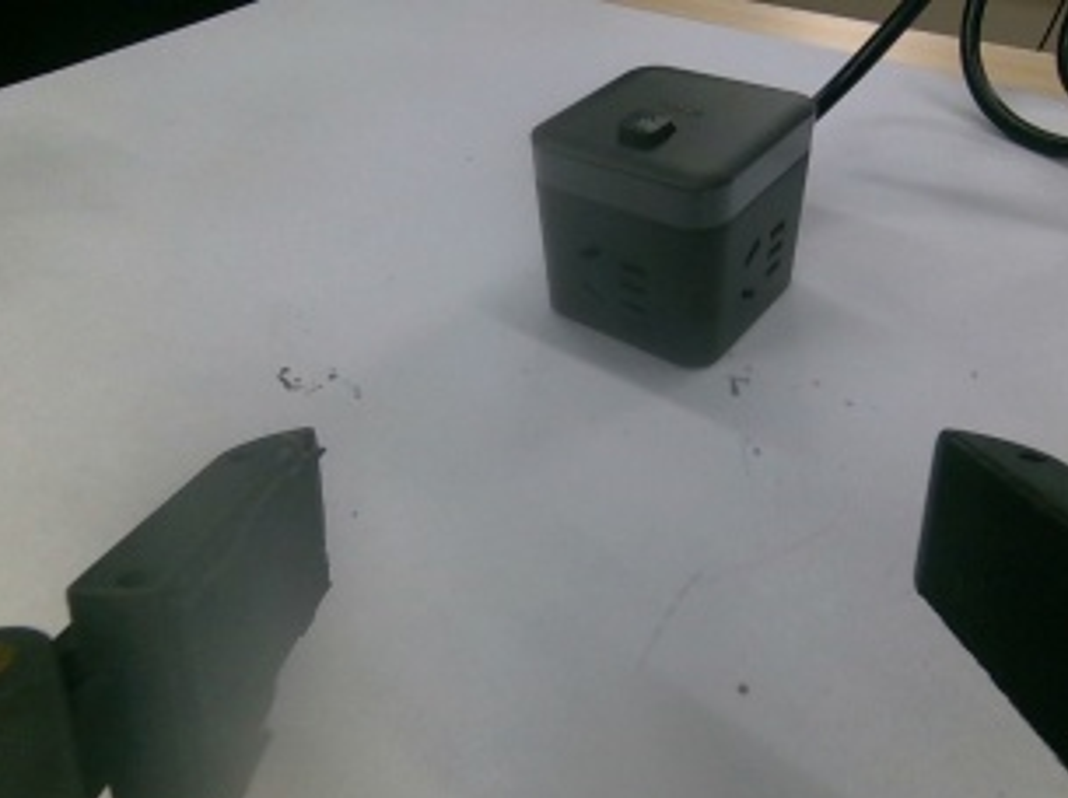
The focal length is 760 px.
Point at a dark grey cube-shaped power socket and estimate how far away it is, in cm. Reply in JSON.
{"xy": [674, 155], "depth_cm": 18.4}
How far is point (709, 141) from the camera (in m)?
0.187
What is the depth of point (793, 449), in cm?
18.9
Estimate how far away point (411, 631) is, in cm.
16.4
